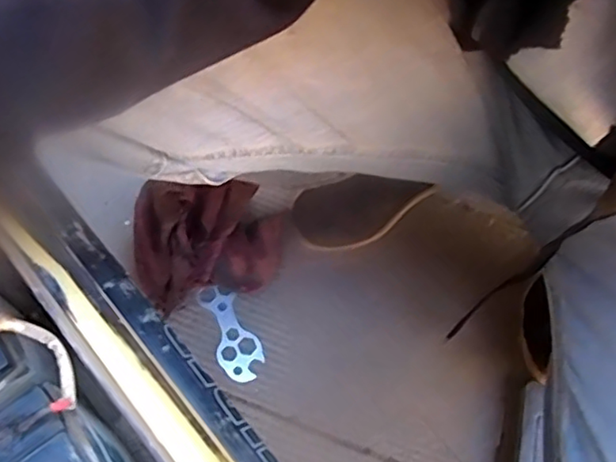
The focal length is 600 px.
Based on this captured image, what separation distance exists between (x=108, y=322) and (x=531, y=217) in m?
0.311

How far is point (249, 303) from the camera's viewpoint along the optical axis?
24.39 inches

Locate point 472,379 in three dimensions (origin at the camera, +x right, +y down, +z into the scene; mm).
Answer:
(163, 148, 613)

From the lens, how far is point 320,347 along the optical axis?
2.003ft

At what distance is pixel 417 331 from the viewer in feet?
2.068

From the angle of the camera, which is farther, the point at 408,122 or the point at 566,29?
the point at 408,122

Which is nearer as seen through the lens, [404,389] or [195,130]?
[195,130]

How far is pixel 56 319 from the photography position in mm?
266

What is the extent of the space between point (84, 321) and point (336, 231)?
407mm

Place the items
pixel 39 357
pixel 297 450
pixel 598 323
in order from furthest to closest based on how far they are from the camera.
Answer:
1. pixel 297 450
2. pixel 598 323
3. pixel 39 357

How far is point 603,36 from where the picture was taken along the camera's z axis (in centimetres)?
25.0

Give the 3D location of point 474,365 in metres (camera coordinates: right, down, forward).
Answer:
(0.167, 0.136, 0.619)

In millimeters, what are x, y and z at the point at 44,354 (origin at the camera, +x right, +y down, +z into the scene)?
(-127, 60, 281)

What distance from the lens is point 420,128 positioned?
1.291 ft

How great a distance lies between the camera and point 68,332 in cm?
26.1

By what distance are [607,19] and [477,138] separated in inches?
6.83

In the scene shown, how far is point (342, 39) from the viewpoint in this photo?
34.8cm

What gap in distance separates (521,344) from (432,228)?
15.5cm

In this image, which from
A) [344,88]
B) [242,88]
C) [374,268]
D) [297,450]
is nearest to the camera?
[242,88]

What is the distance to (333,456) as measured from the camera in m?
0.572

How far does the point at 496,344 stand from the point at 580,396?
0.245 m

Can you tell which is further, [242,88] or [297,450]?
[297,450]

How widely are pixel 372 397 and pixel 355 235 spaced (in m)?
0.167
